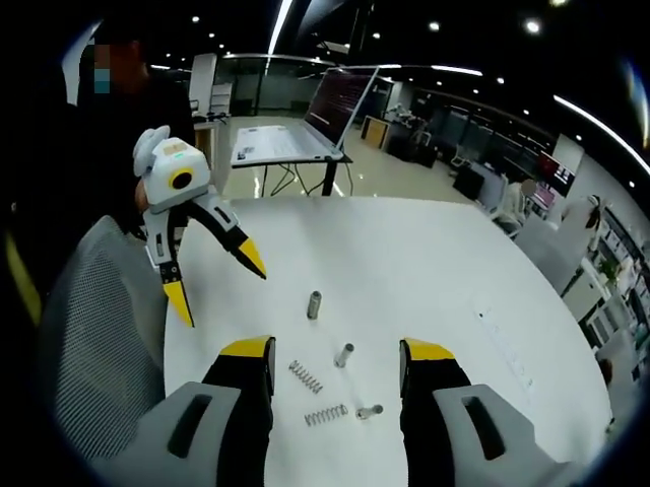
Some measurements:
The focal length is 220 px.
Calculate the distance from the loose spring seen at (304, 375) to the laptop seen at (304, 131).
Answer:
Roughly 0.67 m in a straight line.
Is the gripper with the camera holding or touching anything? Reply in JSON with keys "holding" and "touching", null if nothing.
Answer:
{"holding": null, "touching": null}
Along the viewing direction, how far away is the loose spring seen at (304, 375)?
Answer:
Roughly 0.24 m from the viewpoint.
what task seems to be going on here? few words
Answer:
handling small parts with grippers
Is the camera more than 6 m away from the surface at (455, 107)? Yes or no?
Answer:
no
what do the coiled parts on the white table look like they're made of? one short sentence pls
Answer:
They look like they're made of metal wire.
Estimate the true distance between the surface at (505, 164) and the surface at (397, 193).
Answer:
roughly 3.03 m
